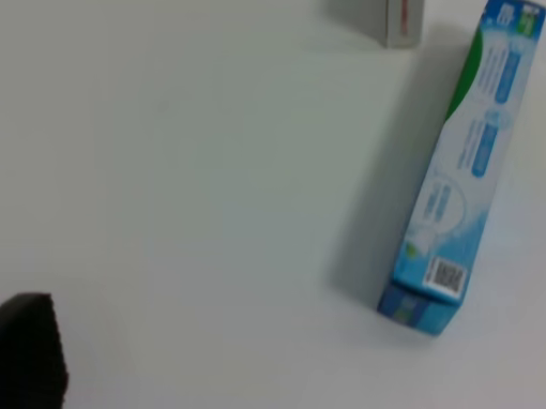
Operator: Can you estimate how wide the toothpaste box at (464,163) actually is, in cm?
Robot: 4.0
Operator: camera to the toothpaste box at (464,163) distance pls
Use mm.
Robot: 392
